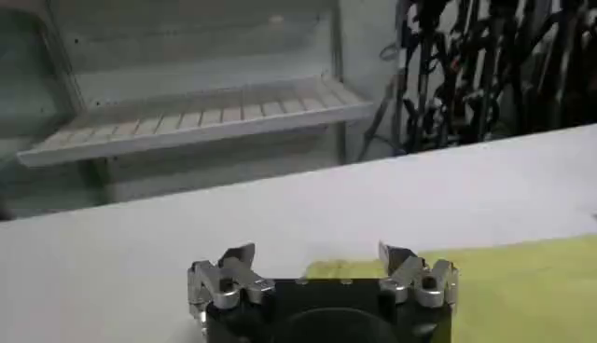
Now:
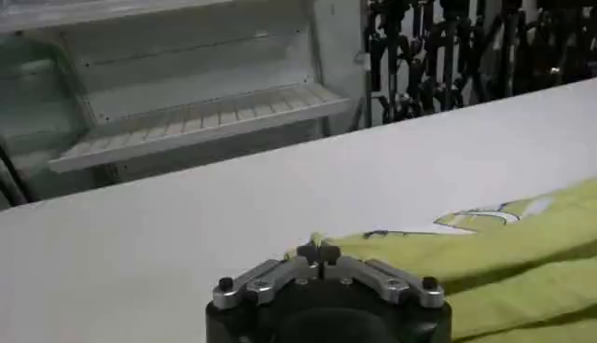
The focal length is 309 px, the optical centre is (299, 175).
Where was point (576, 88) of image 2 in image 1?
out of view
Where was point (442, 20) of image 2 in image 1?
[487, 16]
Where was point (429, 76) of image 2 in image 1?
[466, 81]
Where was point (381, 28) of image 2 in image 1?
[416, 21]
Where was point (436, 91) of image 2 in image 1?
[470, 98]
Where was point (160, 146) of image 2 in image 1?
[150, 144]
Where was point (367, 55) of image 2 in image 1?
[402, 52]
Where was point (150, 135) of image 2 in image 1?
[140, 130]
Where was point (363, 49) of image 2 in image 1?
[397, 44]
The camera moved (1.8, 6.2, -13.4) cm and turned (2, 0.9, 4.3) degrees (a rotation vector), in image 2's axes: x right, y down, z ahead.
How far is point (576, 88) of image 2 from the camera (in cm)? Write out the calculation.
Match in image 1: out of view, so can't triangulate
Depth ≈ 61.8 cm
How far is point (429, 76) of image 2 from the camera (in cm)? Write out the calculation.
Match in image 1: (466, 81)
Lens distortion: small
Corrected for the turn = (466, 81) rotated by (-2, -0.9, -4.3) degrees = (451, 82)
Shift in x = 451 − 429 = 22 px
Pixels from centre = 451 − 299 = 152 px
Depth = (focal length × move right − pixels from centre × move ahead) ÷ shift = (309 × 1.8 − 152 × (-13.4)) ÷ 22 = (556.2 − (-2036.8)) ÷ 22 = 2593 ÷ 22 = 117.9 cm
